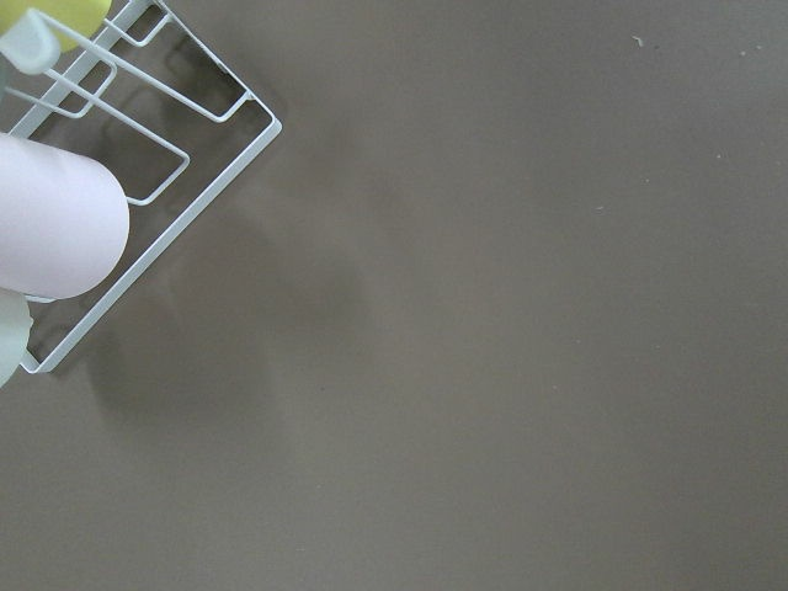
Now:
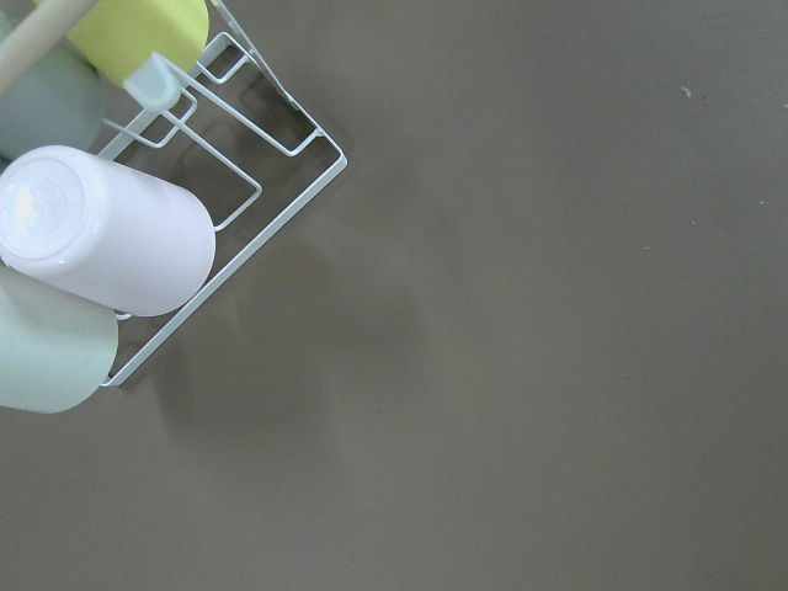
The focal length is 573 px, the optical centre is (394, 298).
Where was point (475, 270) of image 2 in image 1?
[419, 239]
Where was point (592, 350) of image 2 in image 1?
[542, 319]
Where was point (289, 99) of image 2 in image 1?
[216, 61]
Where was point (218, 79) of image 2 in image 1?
[138, 42]
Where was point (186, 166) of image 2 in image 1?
[110, 138]
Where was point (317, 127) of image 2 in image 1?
[246, 90]
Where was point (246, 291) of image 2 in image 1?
[180, 268]
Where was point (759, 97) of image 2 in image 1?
[714, 45]
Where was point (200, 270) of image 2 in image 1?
[110, 247]
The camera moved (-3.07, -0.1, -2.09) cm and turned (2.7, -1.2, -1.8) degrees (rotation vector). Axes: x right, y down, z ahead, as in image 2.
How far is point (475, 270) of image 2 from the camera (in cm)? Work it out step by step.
In image 1: (419, 239)
Lens distortion: small
Corrected for the turn = (419, 239) rotated by (-2.7, 1.2, 1.8) degrees = (432, 267)
Disparity in x = 432 - 475 = -43 px
Pixels from centre = 432 - 394 = 38 px
Depth = (focal length * move right - pixels from centre * move ahead) / disparity = (573 * (-3.07) - 38 * (-2.09)) / (-43) = (-1759.11 - (-79.42)) / (-43) = -1679.69 / (-43) = 39.1 cm
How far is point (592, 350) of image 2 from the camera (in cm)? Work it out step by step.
In image 1: (542, 319)
Lens distortion: small
Corrected for the turn = (542, 319) rotated by (-2.7, 1.2, 1.8) degrees = (554, 351)
Disparity in x = 554 - 592 = -38 px
Pixels from centre = 554 - 394 = 160 px
Depth = (focal length * move right - pixels from centre * move ahead) / disparity = (573 * (-3.07) - 160 * (-2.09)) / (-38) = (-1759.11 - (-334.4)) / (-38) = -1424.71 / (-38) = 37.5 cm
